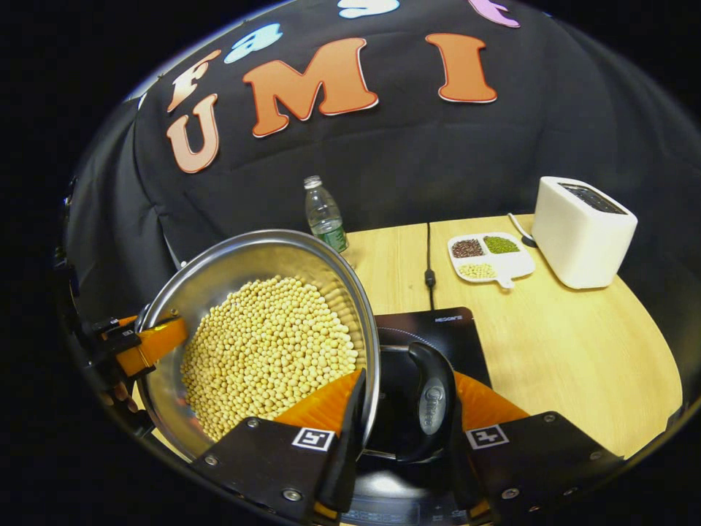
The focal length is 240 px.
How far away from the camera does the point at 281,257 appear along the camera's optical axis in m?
0.230

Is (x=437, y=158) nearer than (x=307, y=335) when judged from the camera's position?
No

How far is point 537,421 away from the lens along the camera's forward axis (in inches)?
1.86

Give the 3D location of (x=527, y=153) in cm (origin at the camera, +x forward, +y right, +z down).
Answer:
(46.2, 45.5, -36.1)

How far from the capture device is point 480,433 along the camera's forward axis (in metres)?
0.053

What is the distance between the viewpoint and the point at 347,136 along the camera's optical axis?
53.9 cm

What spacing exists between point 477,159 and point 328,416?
67.0cm

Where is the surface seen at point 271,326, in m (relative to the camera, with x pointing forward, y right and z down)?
(0.212, -0.077, 0.065)

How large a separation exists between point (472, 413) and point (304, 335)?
15.5 centimetres

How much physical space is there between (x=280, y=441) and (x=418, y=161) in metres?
0.648

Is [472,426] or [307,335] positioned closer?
[472,426]

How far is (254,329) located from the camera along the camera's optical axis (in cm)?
21.5

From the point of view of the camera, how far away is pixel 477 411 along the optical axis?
70mm

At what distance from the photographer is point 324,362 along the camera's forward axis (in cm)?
17.1

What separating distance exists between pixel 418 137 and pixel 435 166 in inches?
3.96

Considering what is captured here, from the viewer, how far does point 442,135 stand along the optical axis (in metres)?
0.498

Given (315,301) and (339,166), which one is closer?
(315,301)

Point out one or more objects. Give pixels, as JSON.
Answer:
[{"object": "induction cooktop", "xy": [439, 329]}]
